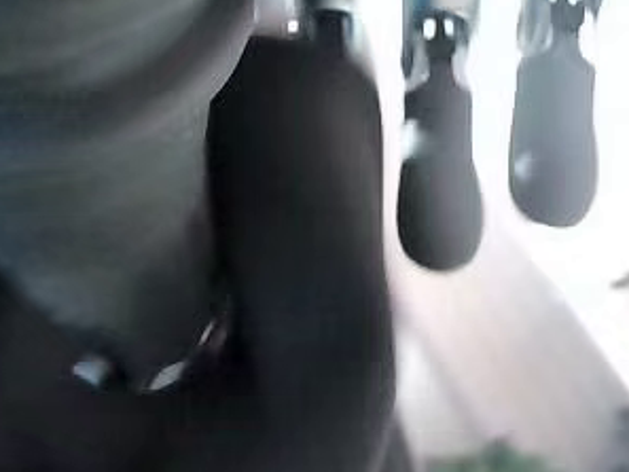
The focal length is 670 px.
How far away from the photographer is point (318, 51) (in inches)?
5.51

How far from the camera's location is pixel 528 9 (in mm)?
139

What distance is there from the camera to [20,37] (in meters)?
0.07

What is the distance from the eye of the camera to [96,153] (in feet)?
0.27

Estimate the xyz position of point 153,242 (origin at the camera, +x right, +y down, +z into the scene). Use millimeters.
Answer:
(-24, 1, 101)

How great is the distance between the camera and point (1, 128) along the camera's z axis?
7.7 centimetres

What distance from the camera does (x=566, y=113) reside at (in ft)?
0.46

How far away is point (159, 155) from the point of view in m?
0.09

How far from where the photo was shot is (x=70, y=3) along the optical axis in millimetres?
64

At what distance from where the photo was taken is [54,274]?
101 mm
